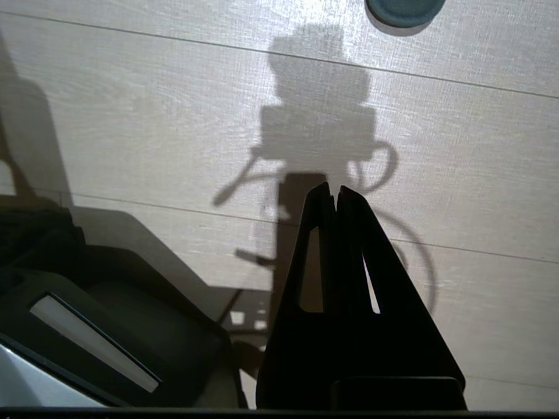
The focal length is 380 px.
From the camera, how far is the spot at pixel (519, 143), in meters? 0.410 meters from the camera.
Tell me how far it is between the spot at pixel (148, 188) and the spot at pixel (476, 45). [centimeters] Best guess: 40.7 centimeters.
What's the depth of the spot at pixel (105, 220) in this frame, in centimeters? That's 49.2 centimeters.
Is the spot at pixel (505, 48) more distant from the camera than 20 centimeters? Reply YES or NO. YES
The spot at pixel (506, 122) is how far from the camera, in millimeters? Close to 404 millimeters.
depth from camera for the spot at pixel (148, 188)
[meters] Approximately 0.472 meters.
